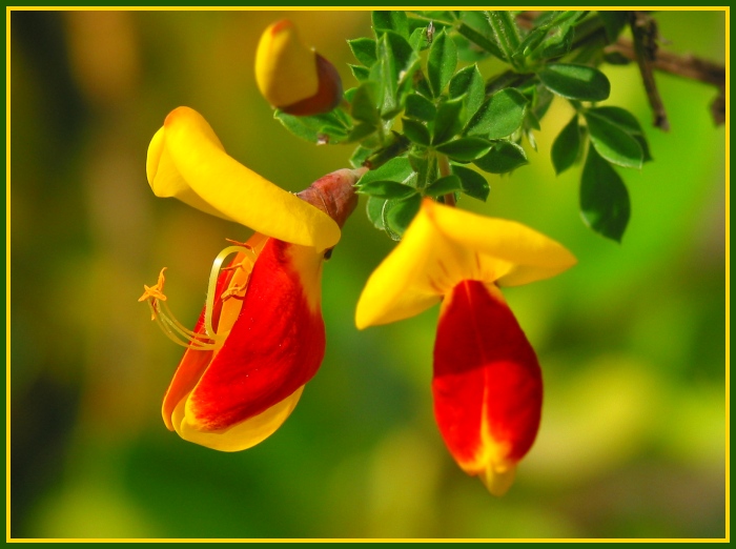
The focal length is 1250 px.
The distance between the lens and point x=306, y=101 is 12 centimeters.
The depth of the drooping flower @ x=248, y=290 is 13 centimeters.
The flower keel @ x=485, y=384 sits 12 centimeters from the camera.
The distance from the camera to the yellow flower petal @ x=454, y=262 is 12 centimeters.
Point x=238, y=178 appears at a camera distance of 12 centimeters.
